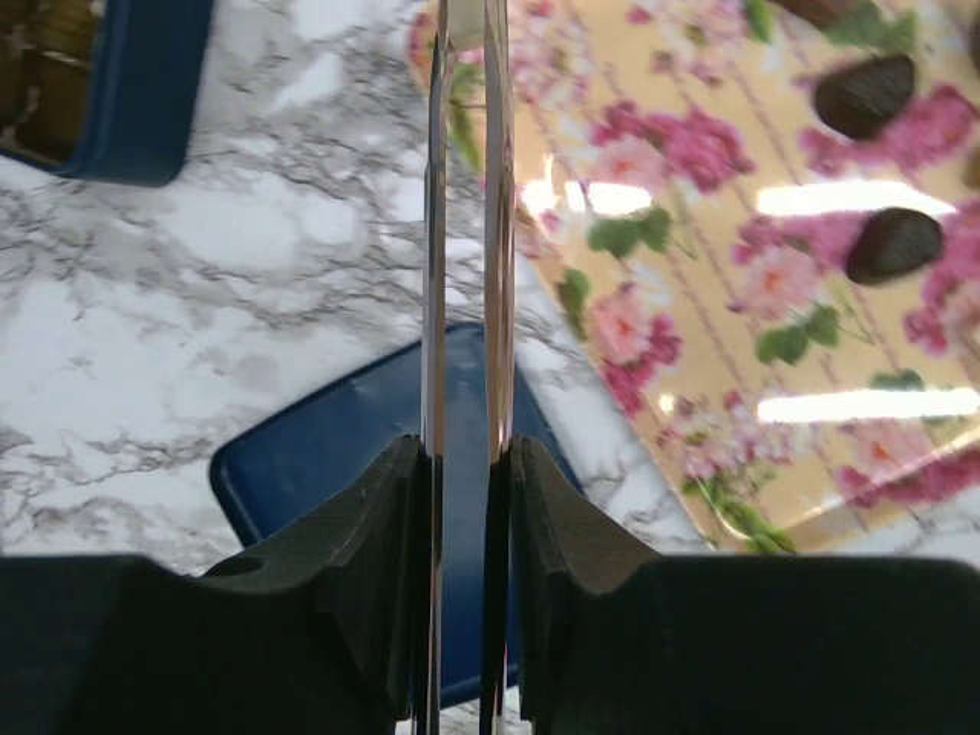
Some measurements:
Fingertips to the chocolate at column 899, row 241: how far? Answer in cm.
19.7cm.
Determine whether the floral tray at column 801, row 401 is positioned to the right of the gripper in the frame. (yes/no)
Yes.
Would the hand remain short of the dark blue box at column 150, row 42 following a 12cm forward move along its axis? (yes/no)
Yes.
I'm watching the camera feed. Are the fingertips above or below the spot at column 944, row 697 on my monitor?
Above.
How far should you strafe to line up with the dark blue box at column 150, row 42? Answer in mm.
140mm to the left.
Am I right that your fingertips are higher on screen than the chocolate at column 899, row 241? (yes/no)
No.
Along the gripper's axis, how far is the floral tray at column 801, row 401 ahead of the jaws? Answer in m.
0.081m.
